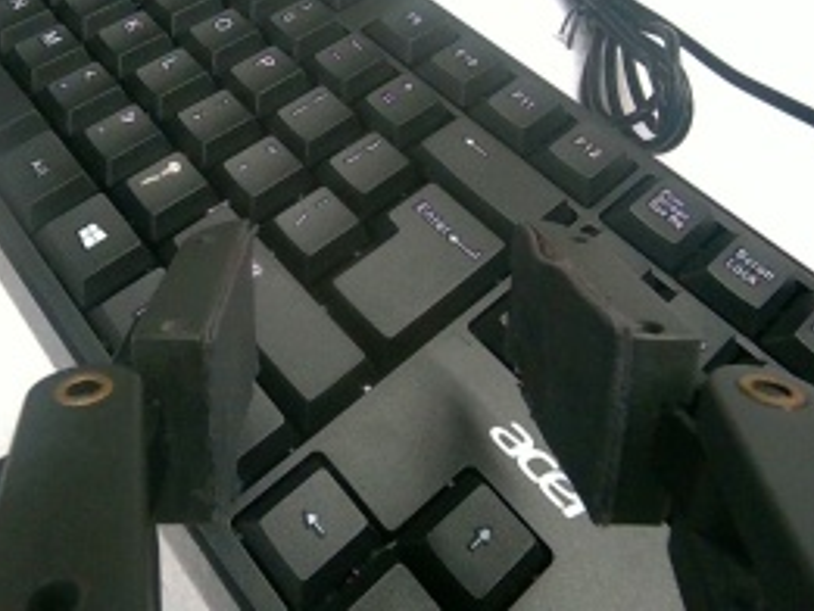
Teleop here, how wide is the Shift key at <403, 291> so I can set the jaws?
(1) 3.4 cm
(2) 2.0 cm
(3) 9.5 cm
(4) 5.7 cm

(2) 2.0 cm

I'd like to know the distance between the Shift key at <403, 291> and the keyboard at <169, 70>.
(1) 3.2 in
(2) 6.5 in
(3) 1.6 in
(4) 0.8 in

(1) 3.2 in

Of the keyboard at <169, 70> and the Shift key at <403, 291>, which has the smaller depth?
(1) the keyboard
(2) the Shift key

(2) the Shift key

